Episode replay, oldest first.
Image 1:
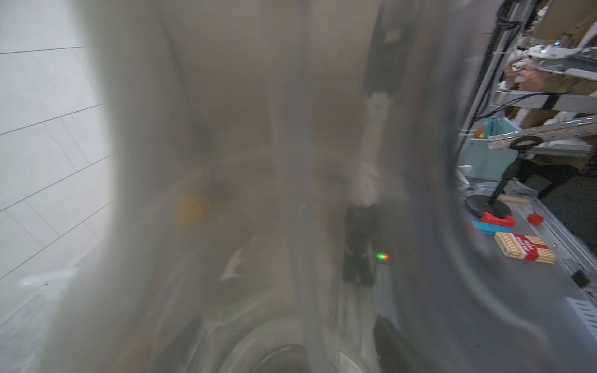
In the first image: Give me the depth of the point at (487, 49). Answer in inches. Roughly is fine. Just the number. 19
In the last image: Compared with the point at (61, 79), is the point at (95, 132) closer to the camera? nope
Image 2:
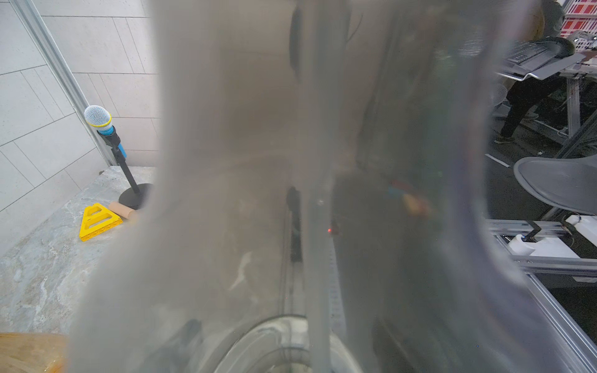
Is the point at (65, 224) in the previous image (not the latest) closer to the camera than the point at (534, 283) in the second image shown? nope
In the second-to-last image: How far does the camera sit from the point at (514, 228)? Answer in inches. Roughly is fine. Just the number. 23
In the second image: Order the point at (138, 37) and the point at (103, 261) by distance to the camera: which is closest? point at (103, 261)
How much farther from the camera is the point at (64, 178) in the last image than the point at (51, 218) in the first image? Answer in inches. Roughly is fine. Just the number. 4
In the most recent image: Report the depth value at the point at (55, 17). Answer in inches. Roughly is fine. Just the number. 22
